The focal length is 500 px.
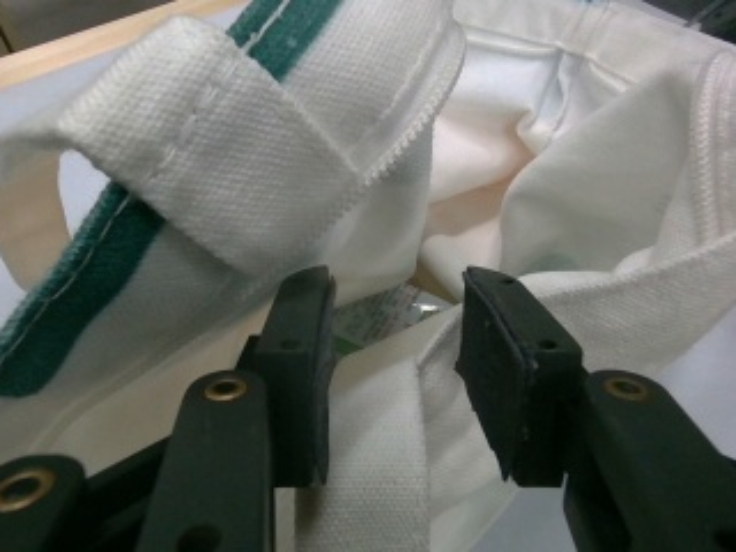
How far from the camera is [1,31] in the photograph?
48.05 inches

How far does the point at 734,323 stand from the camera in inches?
11.38

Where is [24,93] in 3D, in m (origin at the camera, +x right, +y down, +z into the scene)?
(-0.239, -0.127, 0.335)

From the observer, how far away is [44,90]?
339 mm

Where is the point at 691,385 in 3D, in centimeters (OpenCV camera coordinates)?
(16.7, 5.7, 26.3)

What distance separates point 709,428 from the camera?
0.251 meters

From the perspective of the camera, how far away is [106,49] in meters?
0.398

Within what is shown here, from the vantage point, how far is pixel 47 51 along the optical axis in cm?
39.4

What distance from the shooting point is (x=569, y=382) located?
0.247 ft

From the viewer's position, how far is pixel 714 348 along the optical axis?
0.277 metres

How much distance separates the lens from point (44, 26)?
135.8 cm
